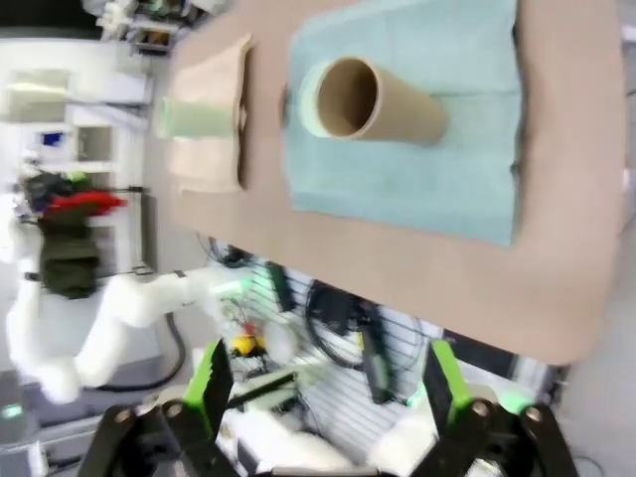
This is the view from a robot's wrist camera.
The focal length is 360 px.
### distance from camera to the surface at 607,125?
That's 283mm.

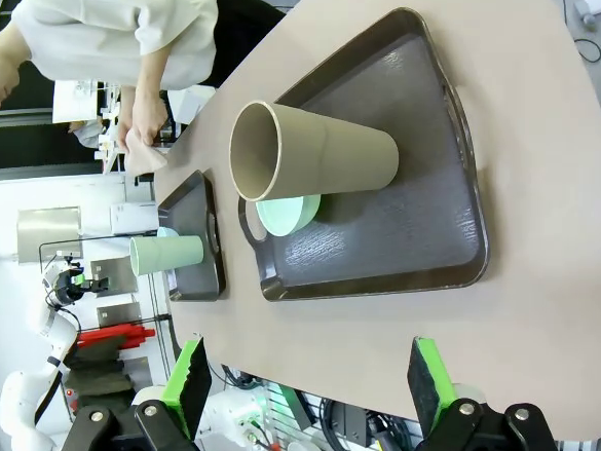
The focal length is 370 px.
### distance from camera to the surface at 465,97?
That's 313mm.

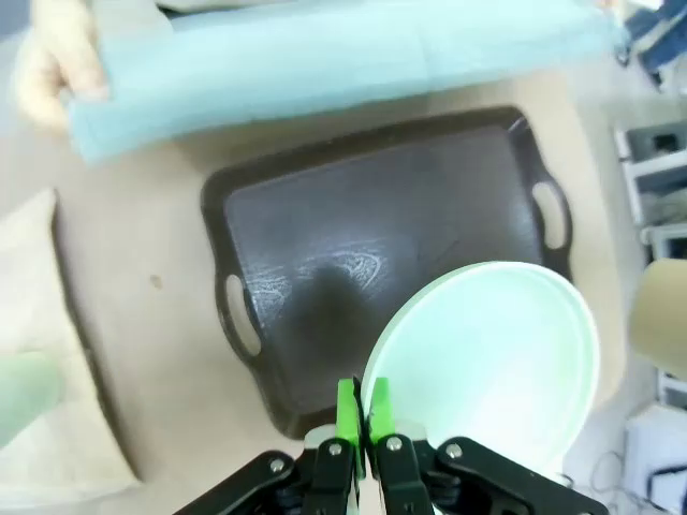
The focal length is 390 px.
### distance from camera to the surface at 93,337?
That's 349mm.

